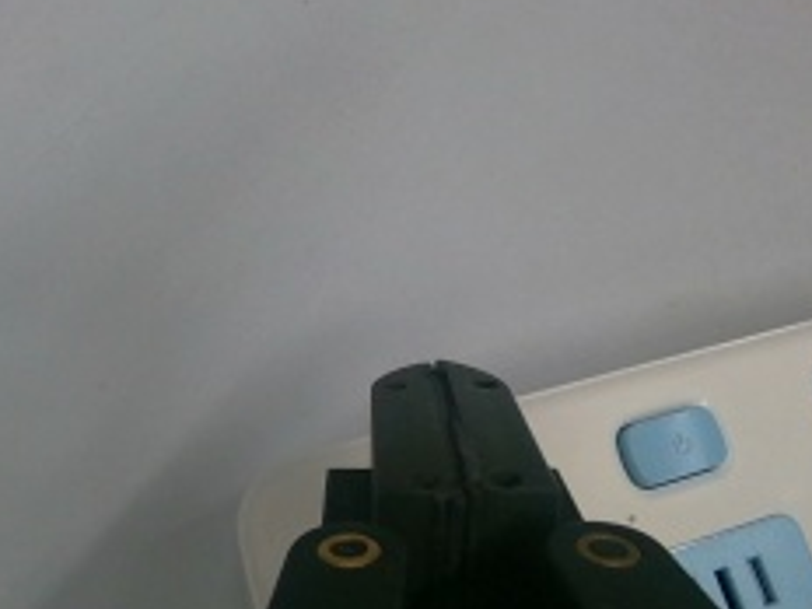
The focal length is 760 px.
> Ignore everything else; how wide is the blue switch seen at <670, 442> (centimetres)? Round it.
The blue switch seen at <670, 442>: about 1 centimetre.
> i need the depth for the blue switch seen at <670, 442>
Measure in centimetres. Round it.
The blue switch seen at <670, 442> sits about 13 centimetres away.
